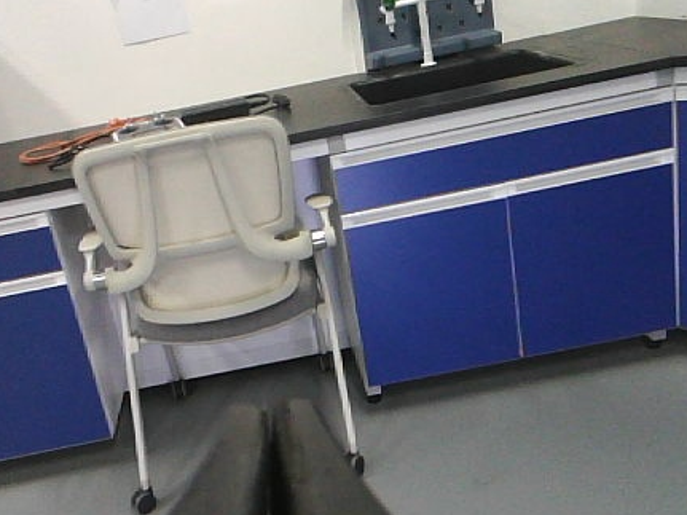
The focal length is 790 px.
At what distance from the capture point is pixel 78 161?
148.3cm

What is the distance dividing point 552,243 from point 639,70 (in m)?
0.422

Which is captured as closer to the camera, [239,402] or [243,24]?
[239,402]

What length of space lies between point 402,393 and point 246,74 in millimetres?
1054

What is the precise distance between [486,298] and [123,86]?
48.29 inches

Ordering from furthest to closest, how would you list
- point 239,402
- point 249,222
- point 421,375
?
point 239,402 > point 421,375 > point 249,222

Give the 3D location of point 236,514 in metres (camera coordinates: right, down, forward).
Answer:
(-0.011, 0.027, 0.083)

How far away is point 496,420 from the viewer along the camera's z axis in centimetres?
189.3

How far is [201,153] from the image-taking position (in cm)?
148.5

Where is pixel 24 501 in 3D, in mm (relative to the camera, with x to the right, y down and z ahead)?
(-764, 587, 1836)

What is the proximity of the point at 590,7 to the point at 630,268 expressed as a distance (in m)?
0.908

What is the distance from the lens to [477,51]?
7.623ft

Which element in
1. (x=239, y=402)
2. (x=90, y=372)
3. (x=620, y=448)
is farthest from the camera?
(x=239, y=402)

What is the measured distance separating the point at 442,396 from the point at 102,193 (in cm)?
100.3

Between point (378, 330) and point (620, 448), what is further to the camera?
point (378, 330)

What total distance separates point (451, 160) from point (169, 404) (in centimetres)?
104.3

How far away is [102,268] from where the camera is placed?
1.684 meters

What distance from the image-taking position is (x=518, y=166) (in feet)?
6.029

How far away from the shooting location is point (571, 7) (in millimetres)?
2438

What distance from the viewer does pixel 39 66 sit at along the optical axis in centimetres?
223.6

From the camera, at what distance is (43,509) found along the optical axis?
1.798 m

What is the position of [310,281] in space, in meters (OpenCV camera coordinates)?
(-0.075, 0.054, 1.771)
